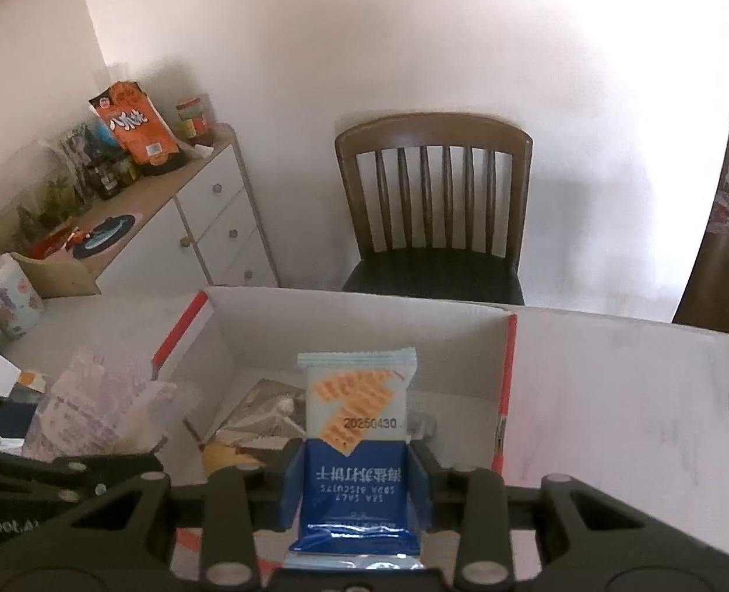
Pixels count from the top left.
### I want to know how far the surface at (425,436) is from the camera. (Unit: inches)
~13.9 in

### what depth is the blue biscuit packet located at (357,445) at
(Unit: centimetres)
~13.8 cm

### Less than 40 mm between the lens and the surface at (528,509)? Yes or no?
no

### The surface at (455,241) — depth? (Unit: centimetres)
~111.1 cm

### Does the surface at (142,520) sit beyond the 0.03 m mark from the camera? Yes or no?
yes

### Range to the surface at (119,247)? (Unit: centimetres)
~68.7 cm

